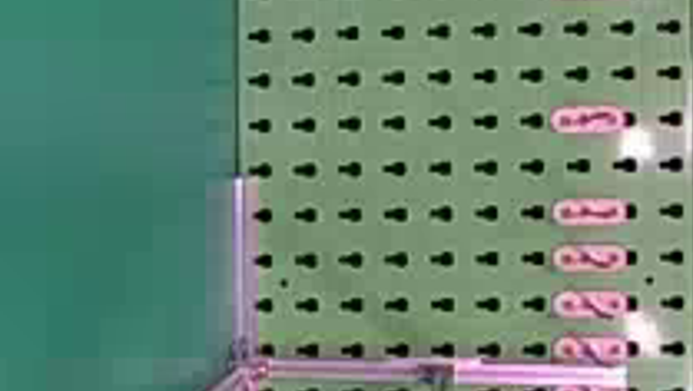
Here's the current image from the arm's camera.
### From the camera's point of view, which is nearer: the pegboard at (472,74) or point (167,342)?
Point (167,342).

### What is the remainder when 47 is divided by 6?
The remainder is 5.

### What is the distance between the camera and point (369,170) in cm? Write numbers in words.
Seventy-nine centimetres.

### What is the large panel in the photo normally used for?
Hanging tools or parts.

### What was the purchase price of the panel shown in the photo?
The photo cannot show that.

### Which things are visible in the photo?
A green board with keyhole-shaped holes, rounded pink pieces, and pale purplish bars.

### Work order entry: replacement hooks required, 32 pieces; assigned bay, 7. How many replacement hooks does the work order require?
32 pieces.

